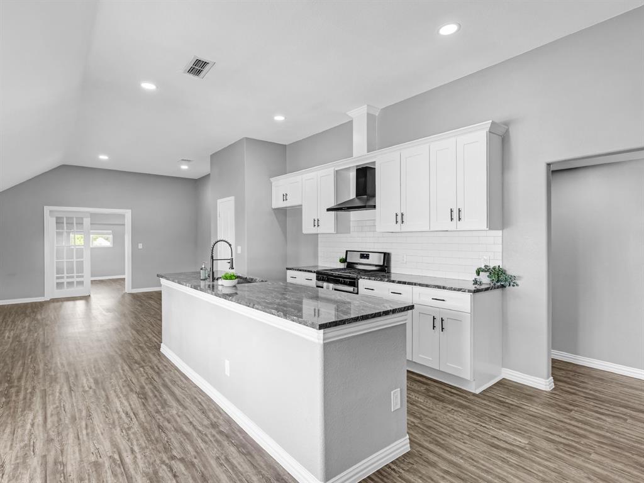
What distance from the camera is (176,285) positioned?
12.2ft

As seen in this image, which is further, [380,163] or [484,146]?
[380,163]

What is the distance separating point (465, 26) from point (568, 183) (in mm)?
2099

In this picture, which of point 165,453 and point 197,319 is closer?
point 165,453

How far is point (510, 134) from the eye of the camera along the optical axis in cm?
333

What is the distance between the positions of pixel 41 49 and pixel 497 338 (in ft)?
14.9

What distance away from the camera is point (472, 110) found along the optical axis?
361cm

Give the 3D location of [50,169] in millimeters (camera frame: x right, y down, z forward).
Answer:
(-5829, -1547, 7527)

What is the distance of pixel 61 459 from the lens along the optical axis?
7.16 ft

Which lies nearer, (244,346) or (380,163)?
(244,346)

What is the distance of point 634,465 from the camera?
208cm

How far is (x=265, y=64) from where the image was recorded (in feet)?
11.2

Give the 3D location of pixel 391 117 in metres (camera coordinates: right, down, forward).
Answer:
(0.87, -1.56, 4.41)

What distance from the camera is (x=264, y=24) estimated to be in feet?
9.11

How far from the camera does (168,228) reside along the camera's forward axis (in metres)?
9.32

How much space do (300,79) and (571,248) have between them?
11.3 feet

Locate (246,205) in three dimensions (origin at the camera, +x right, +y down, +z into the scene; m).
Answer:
(-1.23, -0.58, 5.67)

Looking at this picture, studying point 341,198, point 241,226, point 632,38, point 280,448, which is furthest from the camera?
point 241,226

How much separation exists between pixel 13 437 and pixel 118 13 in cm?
312

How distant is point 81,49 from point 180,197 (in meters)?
6.69

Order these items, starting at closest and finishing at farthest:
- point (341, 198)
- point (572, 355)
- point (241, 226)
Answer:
point (572, 355)
point (341, 198)
point (241, 226)

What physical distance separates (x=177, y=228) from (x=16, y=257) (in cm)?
334

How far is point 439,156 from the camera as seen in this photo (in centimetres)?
350
